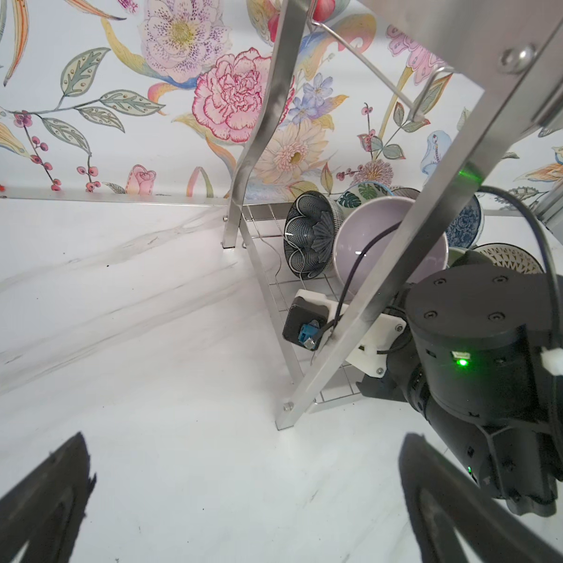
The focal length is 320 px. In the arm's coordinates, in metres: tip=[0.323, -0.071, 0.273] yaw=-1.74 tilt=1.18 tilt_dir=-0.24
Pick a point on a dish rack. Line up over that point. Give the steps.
Dish rack: pixel (548, 57)
Going straight down, the gripper lands at: (199, 530)
Gap right in the picture: about 0.083 m
Gap up in the picture: about 0.087 m
Picture right, in the arm's axes = (cos(yaw), sin(yaw)) = (cos(-1.74), sin(-1.74)) = (-0.168, -0.986)
Picture up, in the arm's axes = (-sin(yaw), cos(yaw)) = (0.986, -0.168)
Move = gap right * picture right + gap up * picture up = 0.083 * (-0.168, -0.986) + 0.087 * (0.986, -0.168) = (0.072, -0.096) m
Goal = tip + move = (0.323, -0.071) + (0.072, -0.096) = (0.395, -0.167) m
Distance to move = sqrt(0.072^2 + (-0.096)^2) = 0.120 m
Lined up before moving (within 0.02 m)? 0.120 >= 0.02, so no
